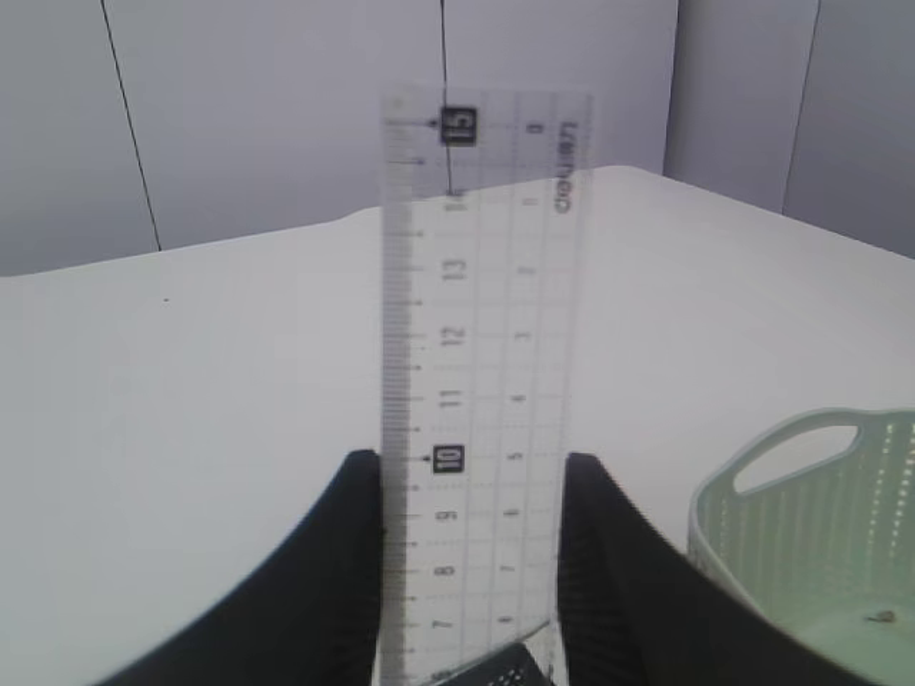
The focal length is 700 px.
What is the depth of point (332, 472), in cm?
41.3
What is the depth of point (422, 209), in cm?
10.3
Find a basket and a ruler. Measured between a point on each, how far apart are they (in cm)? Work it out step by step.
Basket: at (811, 546), depth ≈ 30.0 cm
Ruler: at (481, 243), depth ≈ 10.5 cm
Offset across the image ≈ 18.1 cm
Depth offset = 30.0 - 10.5 = 19.5 cm
Straight-line distance = sqrt(offset across the image^2 + depth offset^2) = sqrt(18.1^2 + 19.5^2) = 26.6 cm
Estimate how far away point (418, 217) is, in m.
0.10
